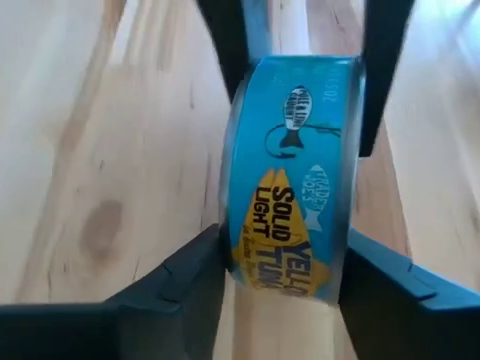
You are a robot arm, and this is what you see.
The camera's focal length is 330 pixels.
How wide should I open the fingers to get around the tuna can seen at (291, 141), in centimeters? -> 3.4cm, roughly.
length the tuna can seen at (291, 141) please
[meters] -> Looks like 0.067m.
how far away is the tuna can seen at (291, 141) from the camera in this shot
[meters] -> Approximately 0.082m.
